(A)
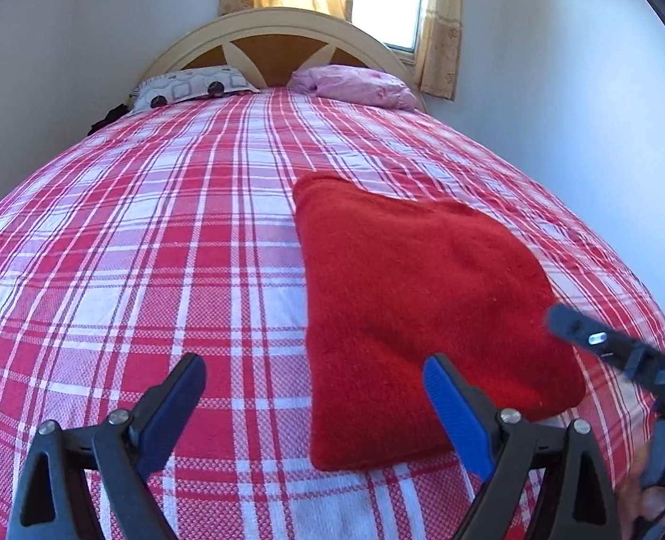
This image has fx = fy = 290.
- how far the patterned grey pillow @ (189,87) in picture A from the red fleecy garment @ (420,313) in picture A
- 1362 mm
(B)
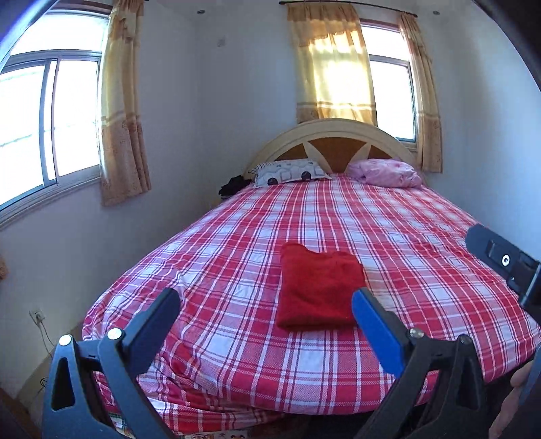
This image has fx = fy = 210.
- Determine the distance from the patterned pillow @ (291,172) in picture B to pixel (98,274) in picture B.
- 1576 mm
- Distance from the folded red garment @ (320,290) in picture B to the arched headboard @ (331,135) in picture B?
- 1745 mm
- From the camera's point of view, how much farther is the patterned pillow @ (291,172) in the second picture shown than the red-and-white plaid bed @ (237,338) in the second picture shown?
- 1185 mm
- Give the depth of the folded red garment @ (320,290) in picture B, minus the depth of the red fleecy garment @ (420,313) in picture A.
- 236 mm
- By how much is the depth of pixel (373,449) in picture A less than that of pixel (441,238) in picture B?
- 468 mm
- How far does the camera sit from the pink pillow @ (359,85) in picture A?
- 1137 mm
